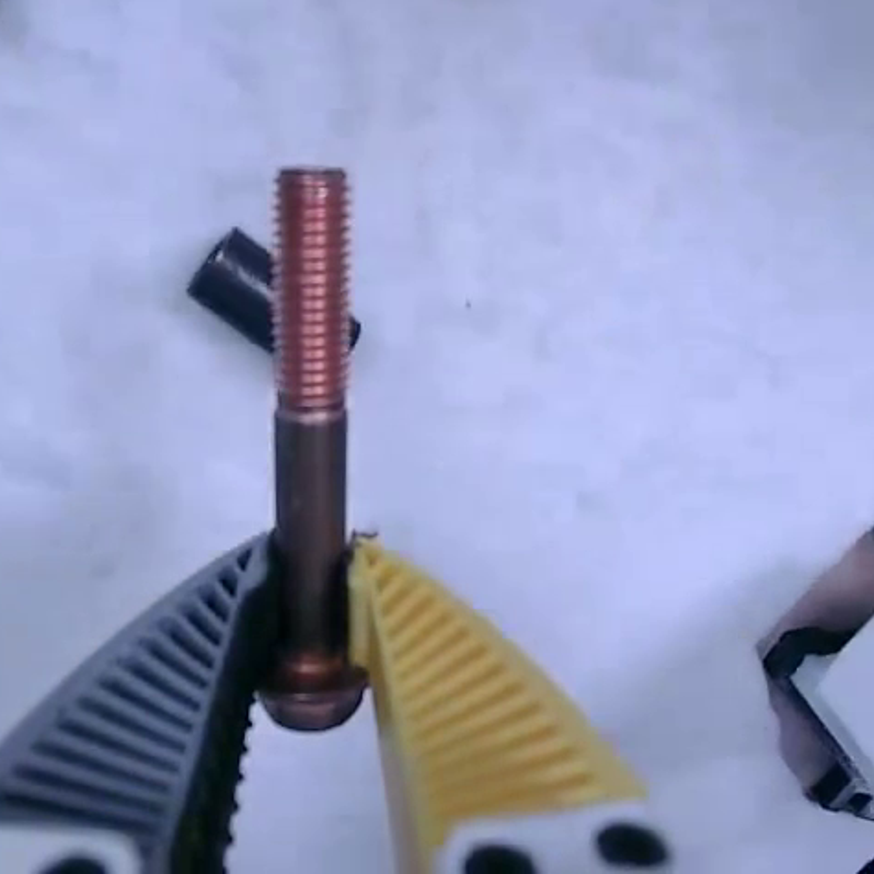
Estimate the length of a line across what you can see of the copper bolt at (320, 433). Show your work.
Actual size ≈ 7.7 cm
Edge pixels: (312, 729), (328, 170)
Size in pixels = sqrt((328 - 312)^2 + (729 - 170)^2) = 559 px
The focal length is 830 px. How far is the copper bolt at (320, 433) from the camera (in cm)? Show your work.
Depth = focal length * actual size / size in pixels = 830 * 7.7 / 559 = 11.4 cm
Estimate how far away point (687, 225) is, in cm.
18.8
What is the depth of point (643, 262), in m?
0.191
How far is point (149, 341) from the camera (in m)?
0.190
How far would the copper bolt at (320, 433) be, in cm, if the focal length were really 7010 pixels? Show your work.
Depth = focal length * actual size / size in pixels = 7010 * 7.7 / 559 = 96.6 cm
